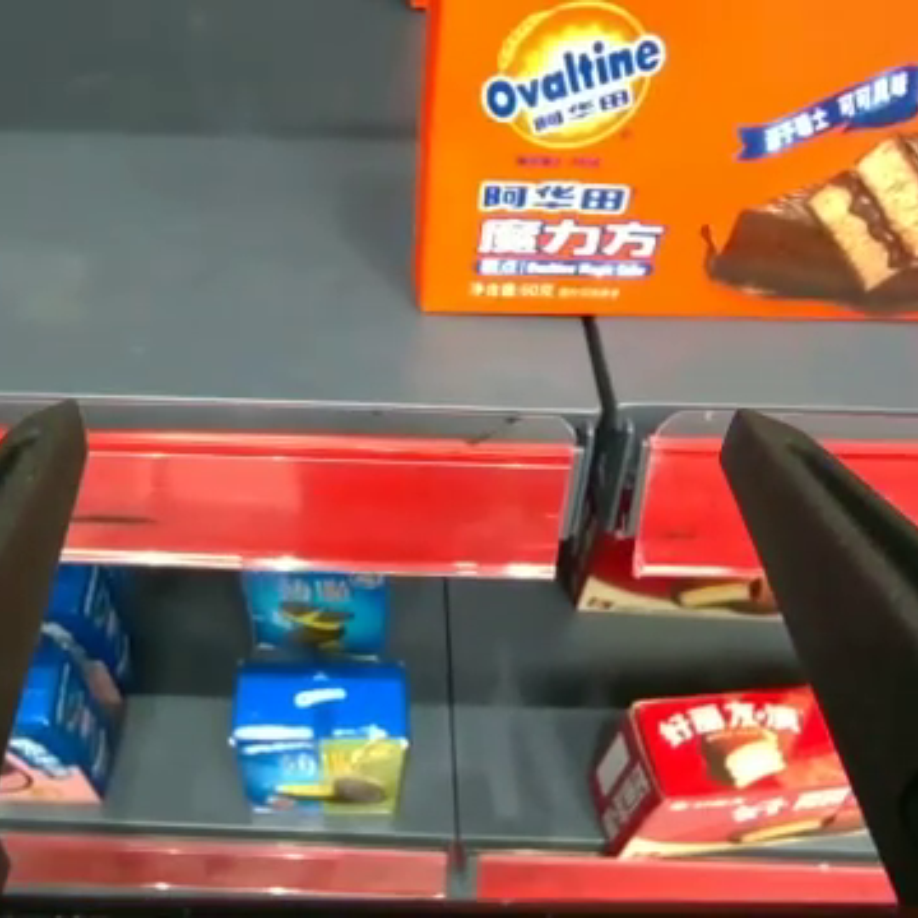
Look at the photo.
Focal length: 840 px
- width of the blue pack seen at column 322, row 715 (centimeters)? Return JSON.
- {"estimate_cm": 9.8}
